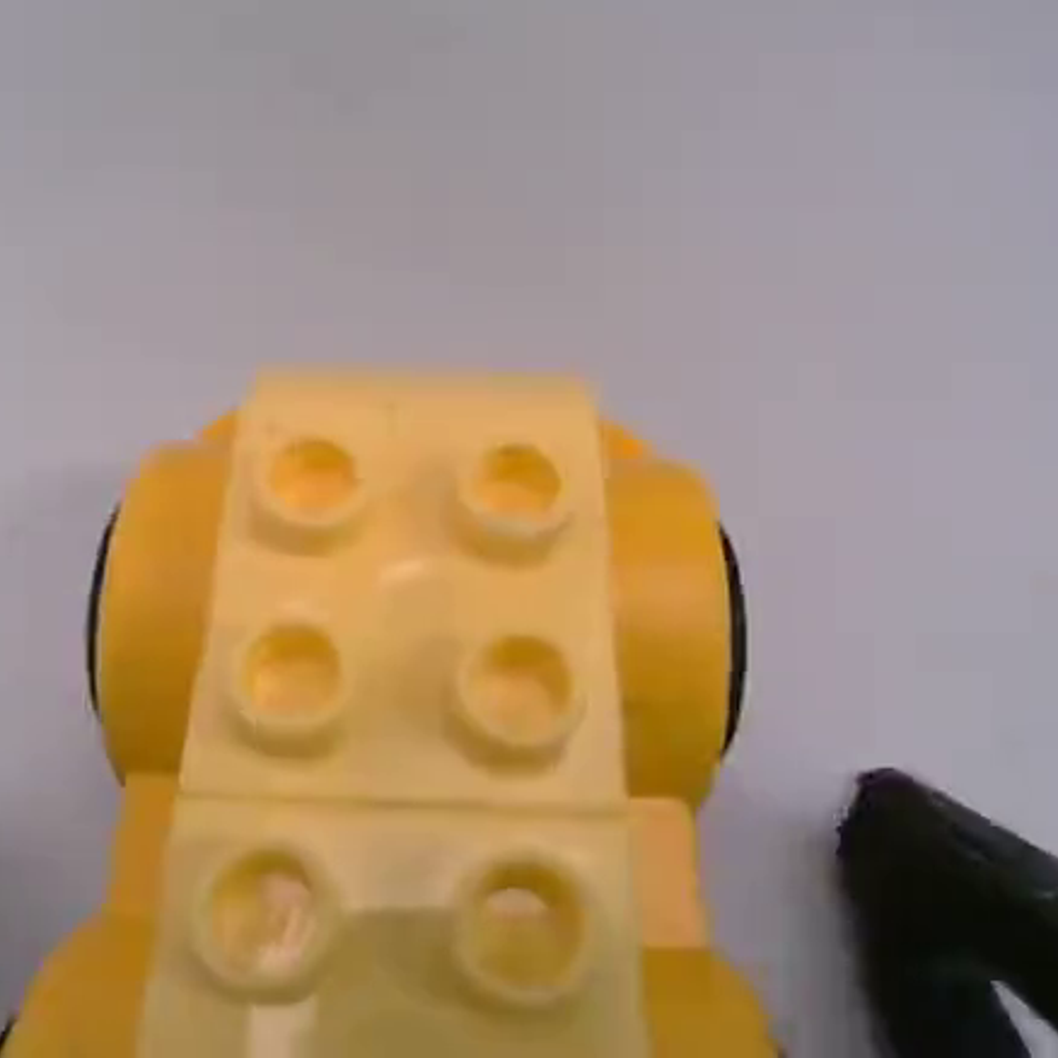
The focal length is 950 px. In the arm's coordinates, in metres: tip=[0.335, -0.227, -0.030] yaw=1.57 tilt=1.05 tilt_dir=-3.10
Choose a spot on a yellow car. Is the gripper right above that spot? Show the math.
Yellow car: pixel (411, 696)
Spot straight below the gripper: (397, 829)
Error right in the image ≈ 0.004 m
Error up in the image ≈ 0.002 m
Image right, in the arm's axes = (cos(yaw), sin(yaw)) = (cos(1.57), sin(1.57)) = (0.001, 1.000)
Image up, in the arm's axes = (-sin(yaw), cos(yaw)) = (-1.000, 0.001)
Move = error right × image right + error up × image up = 0.004 × (0.001, 1.000) + 0.002 × (-1.000, 0.001) = (-0.002, 0.004) m
New position = tip + move = (0.335, -0.227) + (-0.002, 0.004) = (0.333, -0.223) m
Length of the move = √((-0.002)² + 0.004²) = 0.004 m
Lined up (within 0.02 m)? 0.004 < 0.02, so yes
